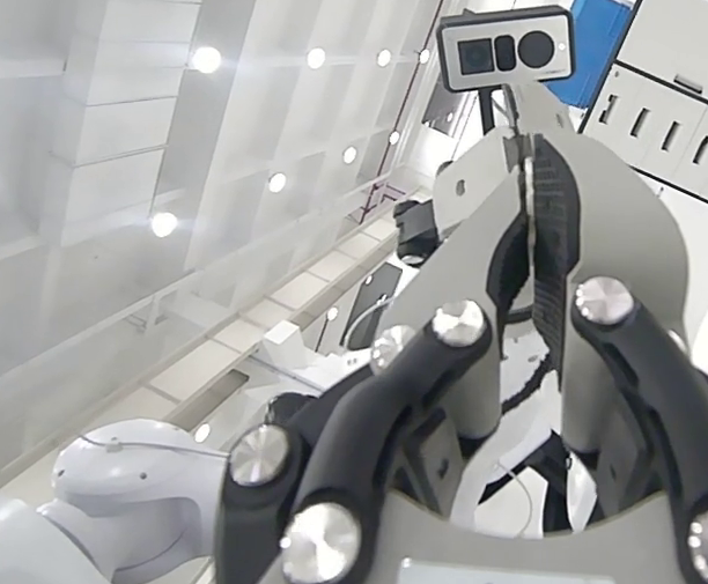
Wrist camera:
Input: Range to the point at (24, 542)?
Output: 0.47 m.
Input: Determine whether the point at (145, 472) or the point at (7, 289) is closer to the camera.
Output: The point at (145, 472).
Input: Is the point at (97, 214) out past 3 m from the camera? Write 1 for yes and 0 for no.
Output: 1
